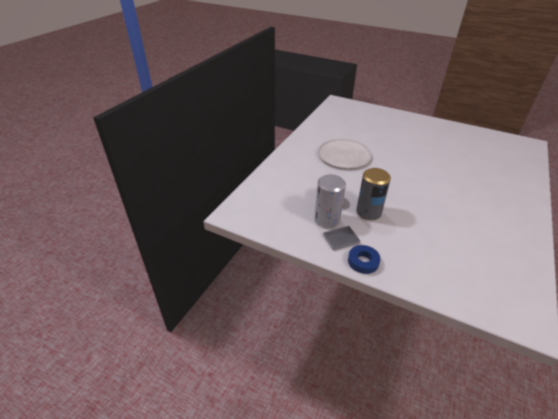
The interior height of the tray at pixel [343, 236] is 8 mm.
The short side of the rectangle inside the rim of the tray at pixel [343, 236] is 50 mm.
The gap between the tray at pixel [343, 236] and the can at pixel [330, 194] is 13 mm.
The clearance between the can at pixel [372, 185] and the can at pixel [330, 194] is 49 mm.
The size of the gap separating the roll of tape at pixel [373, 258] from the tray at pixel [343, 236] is 19 mm.
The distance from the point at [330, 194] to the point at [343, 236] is 118 mm.
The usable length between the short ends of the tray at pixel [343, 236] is 66 mm.
